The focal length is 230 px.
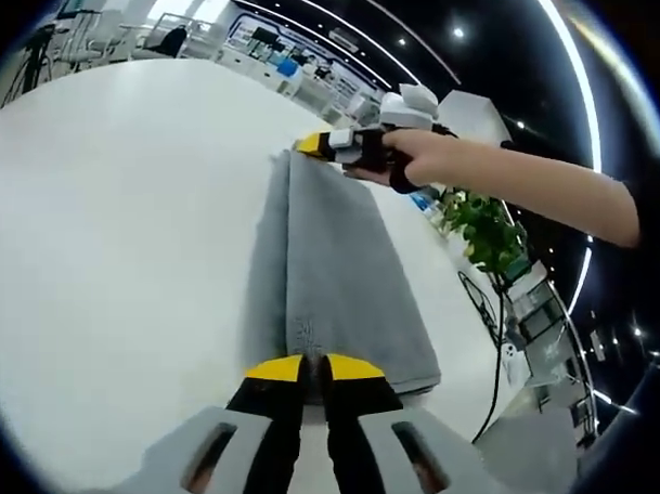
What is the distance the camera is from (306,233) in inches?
7.26

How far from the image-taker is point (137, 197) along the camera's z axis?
125mm

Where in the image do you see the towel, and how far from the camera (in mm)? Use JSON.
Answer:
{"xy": [323, 281], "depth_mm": 157}

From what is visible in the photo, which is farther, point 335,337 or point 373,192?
point 373,192

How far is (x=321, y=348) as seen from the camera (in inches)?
4.80

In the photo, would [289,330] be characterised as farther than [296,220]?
No

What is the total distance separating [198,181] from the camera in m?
0.183

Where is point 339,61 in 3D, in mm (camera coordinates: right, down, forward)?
(298, -4973, 4643)

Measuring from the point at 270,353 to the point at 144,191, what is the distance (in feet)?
0.511

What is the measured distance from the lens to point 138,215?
11.9 centimetres

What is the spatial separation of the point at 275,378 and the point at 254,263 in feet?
0.337

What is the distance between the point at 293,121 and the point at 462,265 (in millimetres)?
795

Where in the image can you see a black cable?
[499,362]

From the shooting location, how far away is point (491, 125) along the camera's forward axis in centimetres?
254.7

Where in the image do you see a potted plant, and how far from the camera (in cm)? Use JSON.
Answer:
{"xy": [483, 232], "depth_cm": 65.7}

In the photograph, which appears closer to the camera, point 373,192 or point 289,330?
point 289,330

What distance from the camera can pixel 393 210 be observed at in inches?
22.78

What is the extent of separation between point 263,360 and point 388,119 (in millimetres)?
270

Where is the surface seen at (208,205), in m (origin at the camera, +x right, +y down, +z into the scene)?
(-0.103, -0.036, 0.174)

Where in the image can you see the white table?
(117,237)

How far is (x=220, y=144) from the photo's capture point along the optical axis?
0.250 metres
